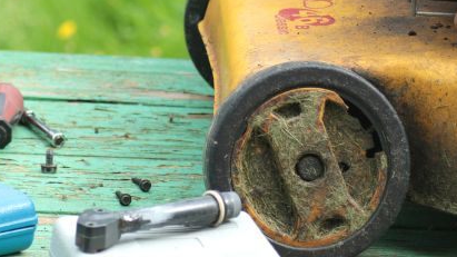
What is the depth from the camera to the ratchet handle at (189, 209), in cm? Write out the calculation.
Opposite edges: (121, 229), (241, 202)
Real size across the view ≈ 13.8 cm
Size in the image = √((241 - 121)² + (229 - 202)²) = 123 px
Focal length ≈ 2820 px
Distance from the camera = focal length × real size / size in the image = 2820 × 13.8 / 123 = 316.4 cm
